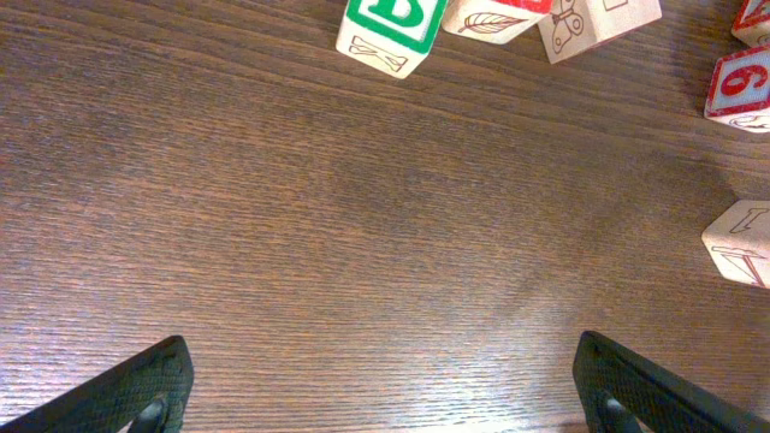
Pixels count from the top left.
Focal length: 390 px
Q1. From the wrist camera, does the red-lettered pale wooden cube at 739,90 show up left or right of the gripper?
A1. Right, I think.

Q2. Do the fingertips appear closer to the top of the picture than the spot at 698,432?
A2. Yes.

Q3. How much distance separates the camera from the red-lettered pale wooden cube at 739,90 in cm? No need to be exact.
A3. 17 centimetres or so.

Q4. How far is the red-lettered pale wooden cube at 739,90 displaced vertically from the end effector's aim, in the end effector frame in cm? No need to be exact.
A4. That's 5 centimetres up, gripper frame.

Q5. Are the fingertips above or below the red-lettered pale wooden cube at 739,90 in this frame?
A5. In the frame, the fingertips are below the red-lettered pale wooden cube at 739,90.

